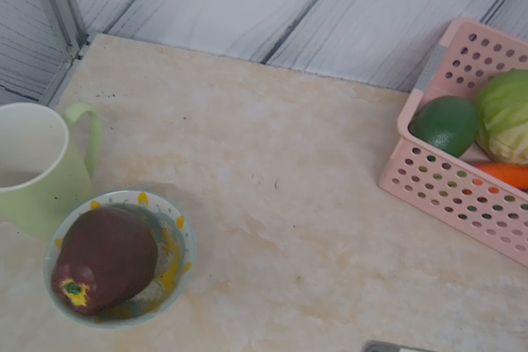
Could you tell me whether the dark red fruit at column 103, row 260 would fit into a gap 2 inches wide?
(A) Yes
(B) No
B
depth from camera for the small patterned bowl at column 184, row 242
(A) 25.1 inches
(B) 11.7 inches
B
